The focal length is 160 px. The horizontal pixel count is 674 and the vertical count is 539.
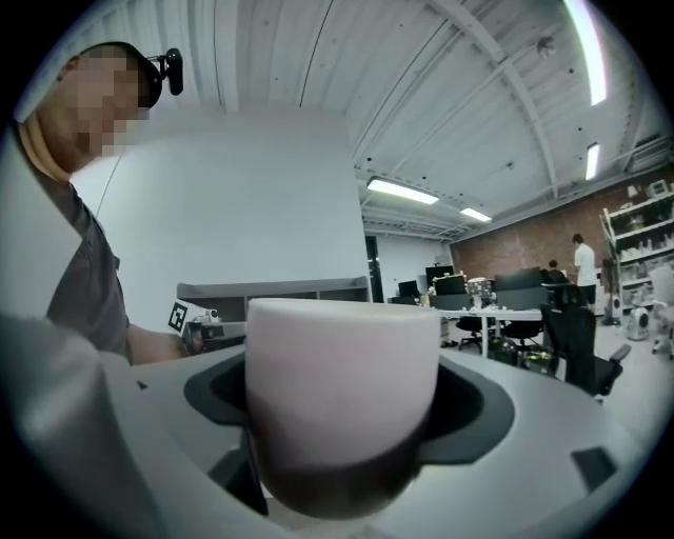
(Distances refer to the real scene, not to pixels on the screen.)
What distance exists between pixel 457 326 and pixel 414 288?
1188 millimetres

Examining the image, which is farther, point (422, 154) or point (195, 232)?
point (422, 154)

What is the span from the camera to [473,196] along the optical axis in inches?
100.48

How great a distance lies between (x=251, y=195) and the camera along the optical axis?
0.80 metres

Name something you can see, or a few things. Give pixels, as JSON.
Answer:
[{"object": "cup", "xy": [341, 379]}]

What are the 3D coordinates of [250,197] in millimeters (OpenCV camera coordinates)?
(-512, -416, 791)

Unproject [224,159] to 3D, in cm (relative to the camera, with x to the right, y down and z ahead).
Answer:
(-74.0, -71.4, 76.7)

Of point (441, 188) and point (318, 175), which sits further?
point (441, 188)

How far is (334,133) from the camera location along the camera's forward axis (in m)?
1.08

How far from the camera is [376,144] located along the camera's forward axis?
1.56m

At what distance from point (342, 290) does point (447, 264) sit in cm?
523.7

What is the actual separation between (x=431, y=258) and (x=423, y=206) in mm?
2083

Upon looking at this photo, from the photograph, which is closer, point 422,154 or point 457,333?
point 422,154

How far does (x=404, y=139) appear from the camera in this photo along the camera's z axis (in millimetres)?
1471

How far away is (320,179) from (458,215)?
157.90 inches

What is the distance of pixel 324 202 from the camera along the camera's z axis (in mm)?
937

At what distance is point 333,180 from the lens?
987mm

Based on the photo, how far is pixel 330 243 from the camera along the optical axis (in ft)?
2.97
